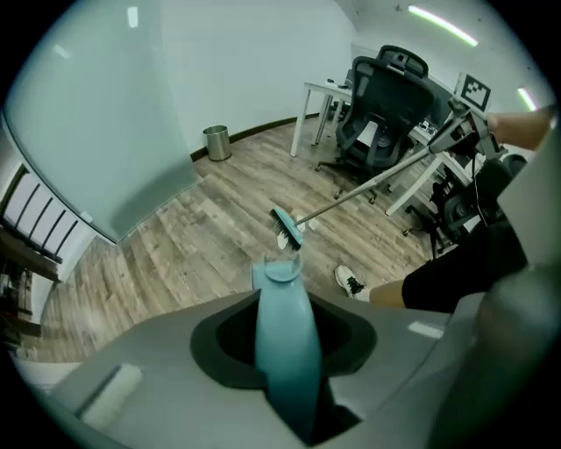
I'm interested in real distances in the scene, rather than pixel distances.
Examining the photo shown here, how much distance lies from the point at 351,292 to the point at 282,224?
54.8cm

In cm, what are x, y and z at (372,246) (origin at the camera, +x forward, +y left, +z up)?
(87.2, -70.3, -16.9)

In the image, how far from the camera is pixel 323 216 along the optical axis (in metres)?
0.965

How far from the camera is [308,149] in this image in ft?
4.895

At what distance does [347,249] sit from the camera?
2.763 feet

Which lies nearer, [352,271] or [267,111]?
[352,271]

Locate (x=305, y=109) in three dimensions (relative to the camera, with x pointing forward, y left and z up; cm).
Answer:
(92.5, -22.9, 101.8)

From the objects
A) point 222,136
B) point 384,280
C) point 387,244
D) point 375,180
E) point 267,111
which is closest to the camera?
point 375,180

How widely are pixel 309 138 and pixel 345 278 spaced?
6.060ft

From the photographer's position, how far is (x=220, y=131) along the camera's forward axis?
3.619 feet

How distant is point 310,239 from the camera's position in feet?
2.793

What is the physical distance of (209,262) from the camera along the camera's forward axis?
0.702 metres

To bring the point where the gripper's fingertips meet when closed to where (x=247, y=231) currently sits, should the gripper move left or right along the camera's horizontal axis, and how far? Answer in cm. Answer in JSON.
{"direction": "left", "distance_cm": 21.4}

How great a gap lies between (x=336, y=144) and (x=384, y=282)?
6.257 feet

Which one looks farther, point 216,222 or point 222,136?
point 222,136

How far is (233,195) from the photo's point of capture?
97.4 centimetres

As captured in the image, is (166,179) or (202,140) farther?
(202,140)

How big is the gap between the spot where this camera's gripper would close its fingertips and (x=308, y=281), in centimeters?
67.9

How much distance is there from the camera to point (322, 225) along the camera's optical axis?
917 millimetres

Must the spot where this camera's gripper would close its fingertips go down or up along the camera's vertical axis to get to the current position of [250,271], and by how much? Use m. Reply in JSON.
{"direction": "down", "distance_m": 0.211}

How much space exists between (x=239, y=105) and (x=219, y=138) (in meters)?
0.542

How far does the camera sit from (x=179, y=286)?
603 millimetres

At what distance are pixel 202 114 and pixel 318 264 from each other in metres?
1.609

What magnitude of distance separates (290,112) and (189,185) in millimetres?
1997

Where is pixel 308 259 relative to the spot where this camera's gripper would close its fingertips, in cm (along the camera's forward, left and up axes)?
(67.2, -17.3, -15.9)

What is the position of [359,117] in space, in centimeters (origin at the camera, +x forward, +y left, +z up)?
(66.6, -54.9, 73.8)

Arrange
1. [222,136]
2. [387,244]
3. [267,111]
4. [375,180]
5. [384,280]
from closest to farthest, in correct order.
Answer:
[375,180] → [384,280] → [387,244] → [222,136] → [267,111]
